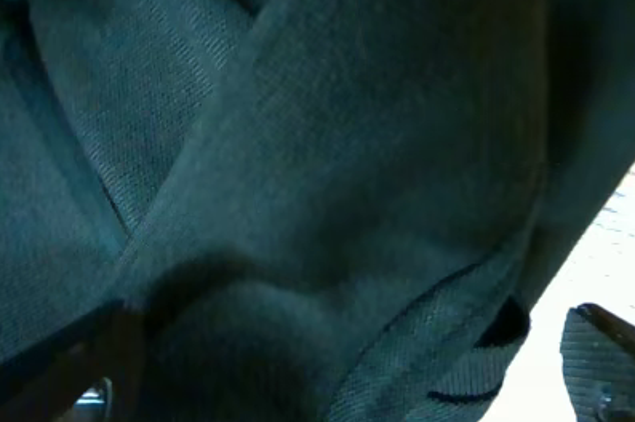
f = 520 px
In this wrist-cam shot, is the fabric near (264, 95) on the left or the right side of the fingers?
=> left
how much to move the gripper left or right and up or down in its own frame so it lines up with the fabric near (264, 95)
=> left by 0.5 inches / up by 1.7 inches
